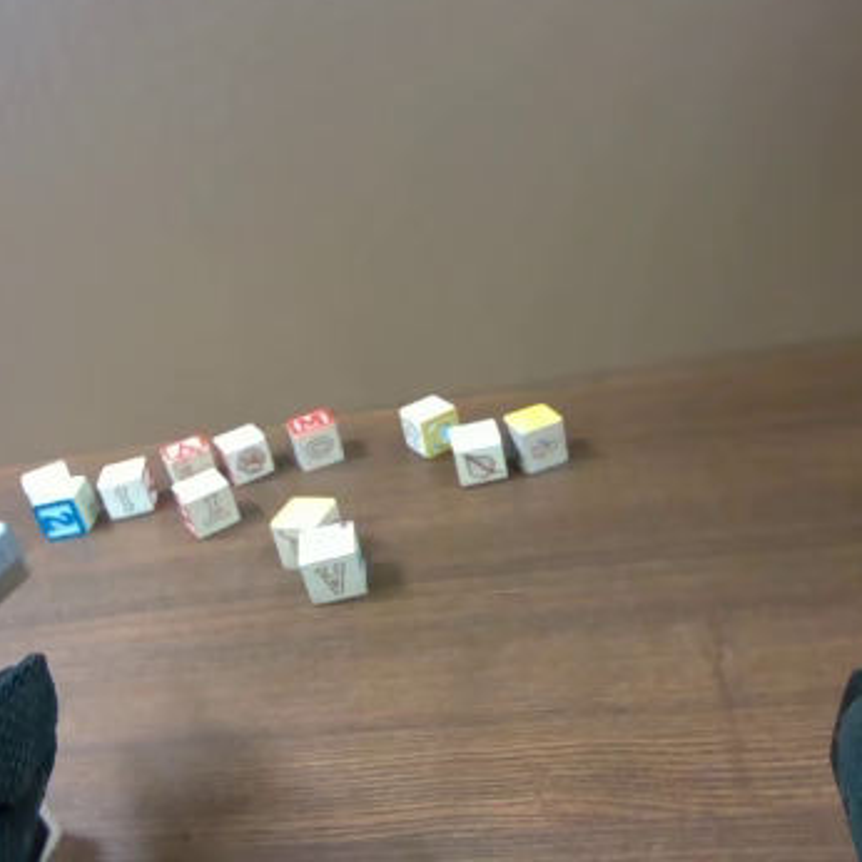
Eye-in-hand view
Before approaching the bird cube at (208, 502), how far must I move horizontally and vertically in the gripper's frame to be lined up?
15 centimeters to the left, 19 centimeters down

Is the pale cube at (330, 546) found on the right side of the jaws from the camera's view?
no

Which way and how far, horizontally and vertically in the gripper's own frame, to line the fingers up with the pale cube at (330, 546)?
6 centimeters to the left, 17 centimeters down

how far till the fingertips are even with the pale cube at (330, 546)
29 centimeters

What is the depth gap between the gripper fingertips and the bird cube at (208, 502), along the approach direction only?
37 centimeters

